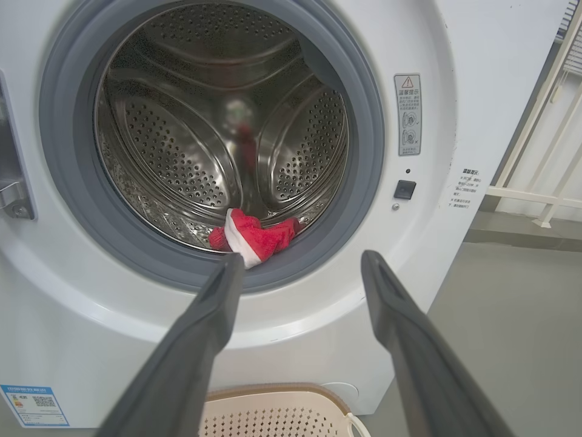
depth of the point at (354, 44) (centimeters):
27
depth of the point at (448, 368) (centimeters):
6
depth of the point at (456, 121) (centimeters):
29
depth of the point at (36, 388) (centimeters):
39
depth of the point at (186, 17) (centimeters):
54
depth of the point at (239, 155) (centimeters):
65
